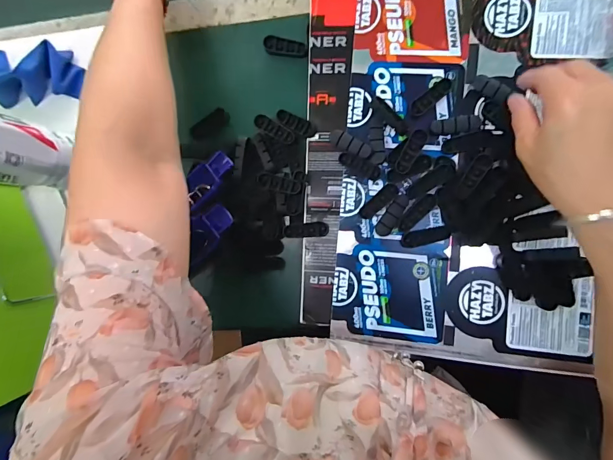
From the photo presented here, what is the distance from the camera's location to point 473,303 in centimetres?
35.6

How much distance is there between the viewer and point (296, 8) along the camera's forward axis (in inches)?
15.44

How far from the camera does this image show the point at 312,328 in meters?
0.384

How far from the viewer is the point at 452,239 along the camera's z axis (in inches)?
14.16

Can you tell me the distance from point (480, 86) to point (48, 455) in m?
0.431

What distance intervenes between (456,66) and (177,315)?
0.356 m

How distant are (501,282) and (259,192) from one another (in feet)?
0.883

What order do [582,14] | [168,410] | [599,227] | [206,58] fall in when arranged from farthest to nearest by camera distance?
[206,58], [582,14], [599,227], [168,410]

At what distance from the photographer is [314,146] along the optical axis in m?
0.386

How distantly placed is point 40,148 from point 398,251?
374 millimetres

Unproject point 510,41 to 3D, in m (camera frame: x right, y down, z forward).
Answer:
(0.205, -0.189, 0.351)

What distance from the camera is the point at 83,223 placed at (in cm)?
24.2

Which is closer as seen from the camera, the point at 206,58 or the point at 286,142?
the point at 286,142

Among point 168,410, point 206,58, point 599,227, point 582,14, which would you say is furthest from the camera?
point 206,58

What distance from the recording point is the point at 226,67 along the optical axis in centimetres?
42.9

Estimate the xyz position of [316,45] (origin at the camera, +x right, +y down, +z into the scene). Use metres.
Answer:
(0.011, -0.198, 0.376)

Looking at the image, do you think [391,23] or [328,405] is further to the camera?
[391,23]

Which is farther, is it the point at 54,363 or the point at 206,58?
the point at 206,58

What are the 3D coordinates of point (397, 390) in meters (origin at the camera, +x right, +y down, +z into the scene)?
(0.074, 0.130, 0.284)

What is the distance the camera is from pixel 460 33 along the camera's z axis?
1.172 ft

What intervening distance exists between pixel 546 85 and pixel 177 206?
0.308 m

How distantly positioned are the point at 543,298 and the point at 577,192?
0.129m

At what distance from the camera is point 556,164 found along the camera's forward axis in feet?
0.847
